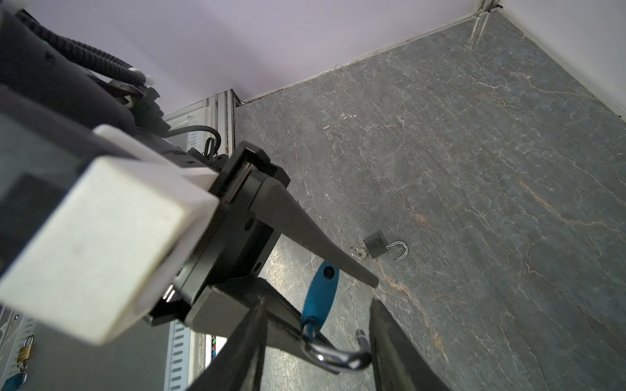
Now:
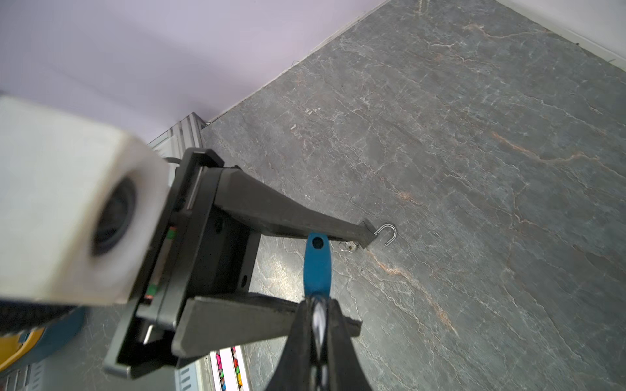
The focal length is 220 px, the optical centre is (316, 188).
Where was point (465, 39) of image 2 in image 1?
[510, 85]
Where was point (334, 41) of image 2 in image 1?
[381, 55]
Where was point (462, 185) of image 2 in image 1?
[480, 222]
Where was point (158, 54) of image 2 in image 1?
[215, 28]
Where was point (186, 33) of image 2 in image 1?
[246, 14]
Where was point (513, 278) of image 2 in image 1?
[512, 323]
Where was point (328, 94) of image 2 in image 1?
[366, 104]
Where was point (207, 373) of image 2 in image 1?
[200, 336]
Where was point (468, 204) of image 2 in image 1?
[482, 242]
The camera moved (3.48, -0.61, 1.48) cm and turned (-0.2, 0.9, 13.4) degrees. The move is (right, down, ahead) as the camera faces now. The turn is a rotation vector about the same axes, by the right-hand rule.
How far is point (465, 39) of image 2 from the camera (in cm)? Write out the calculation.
In image 1: (510, 85)
Lens distortion: small, but non-square pixels can throw off triangulation
Estimated depth ≈ 43.4 cm
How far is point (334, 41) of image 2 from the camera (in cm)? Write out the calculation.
In image 1: (381, 55)
Lens distortion: small, but non-square pixels can throw off triangulation
Estimated depth ≈ 55.0 cm
